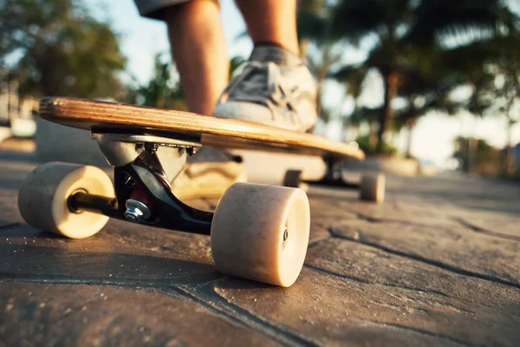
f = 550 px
Which one is more distant from the lens: pixel [165, 211] or pixel [288, 114]?
pixel [288, 114]
hey which is further back, pixel [282, 91] or the longboard @ [151, 194]
pixel [282, 91]
Check whether the distance from the camera to the wooden skateboard deck @ [188, 128] exceeds 2000 mm. Return a boolean.
false
How much distance separates the camera from pixel [145, 136], in mm? No need to be exact.
681 mm
Any idea how far the longboard @ [151, 194] is from the wooden skateboard deck @ [188, 128], in mm? No need to be exact.
103 mm
